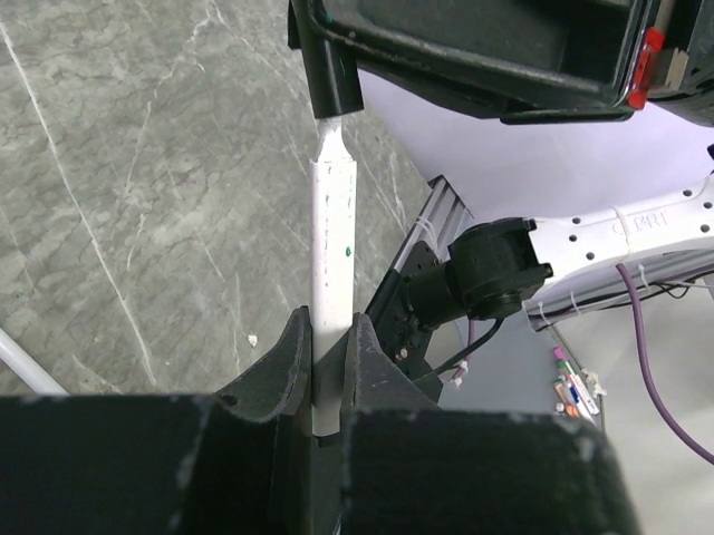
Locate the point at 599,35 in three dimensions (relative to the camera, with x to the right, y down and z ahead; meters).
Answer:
(0.061, -0.059, 0.108)

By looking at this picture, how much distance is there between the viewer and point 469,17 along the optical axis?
0.100 meters

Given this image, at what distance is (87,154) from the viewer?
0.294 m

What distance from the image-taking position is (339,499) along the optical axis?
0.096 feet

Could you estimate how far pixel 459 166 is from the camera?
699 mm

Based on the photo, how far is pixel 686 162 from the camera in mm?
589

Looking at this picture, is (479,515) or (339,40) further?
(339,40)

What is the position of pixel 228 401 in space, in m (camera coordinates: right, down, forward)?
(-0.021, 0.022, 0.072)

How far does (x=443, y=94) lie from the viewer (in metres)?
0.129

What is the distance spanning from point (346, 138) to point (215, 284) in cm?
29.4

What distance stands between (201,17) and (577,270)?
43.8cm

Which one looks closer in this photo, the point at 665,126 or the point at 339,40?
the point at 339,40

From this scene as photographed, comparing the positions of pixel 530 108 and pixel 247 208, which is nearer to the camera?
pixel 530 108

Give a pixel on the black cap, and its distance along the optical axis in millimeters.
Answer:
(333, 78), 99 millimeters

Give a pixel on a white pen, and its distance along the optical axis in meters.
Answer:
(333, 223), 0.112 meters

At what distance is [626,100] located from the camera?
112 millimetres

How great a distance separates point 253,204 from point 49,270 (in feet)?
0.567

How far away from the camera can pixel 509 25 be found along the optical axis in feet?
0.342

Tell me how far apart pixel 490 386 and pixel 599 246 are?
24.9 centimetres
